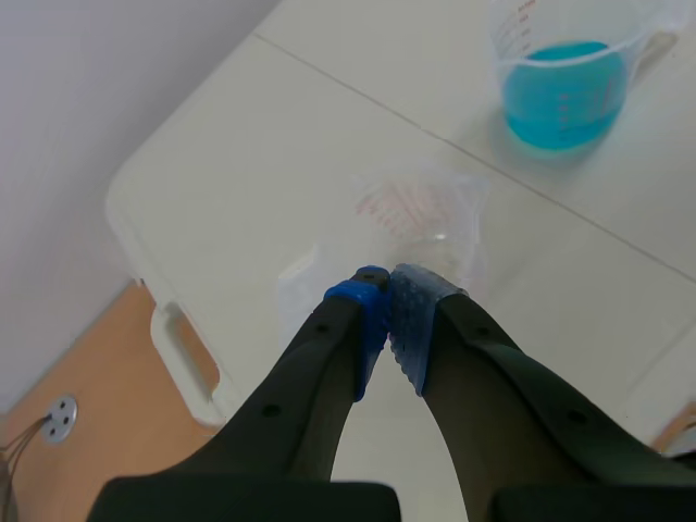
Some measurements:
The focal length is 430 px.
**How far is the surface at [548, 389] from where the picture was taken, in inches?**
2.9 in.

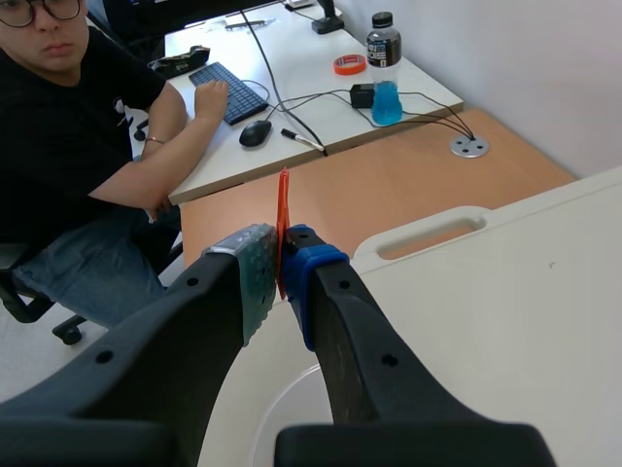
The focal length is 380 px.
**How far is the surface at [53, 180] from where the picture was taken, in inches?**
28.6 in.

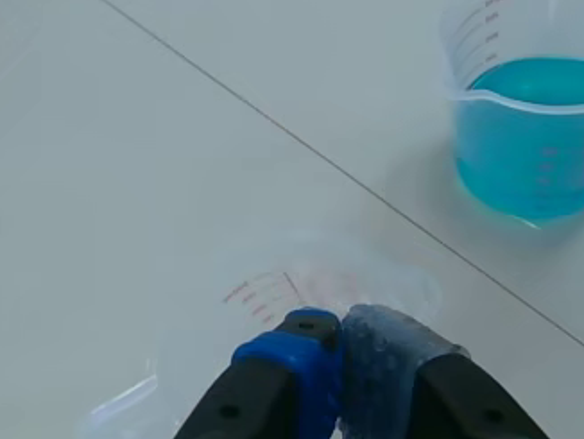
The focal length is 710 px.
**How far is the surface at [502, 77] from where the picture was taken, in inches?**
13.6 in.

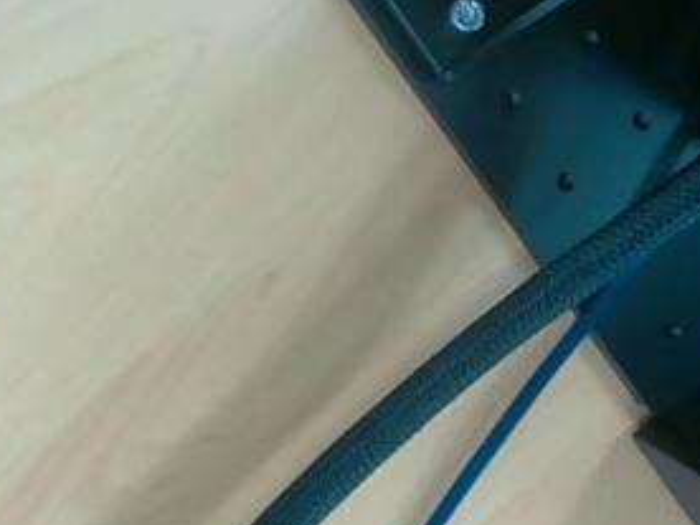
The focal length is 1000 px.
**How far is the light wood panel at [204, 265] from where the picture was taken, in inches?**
11.7 in.

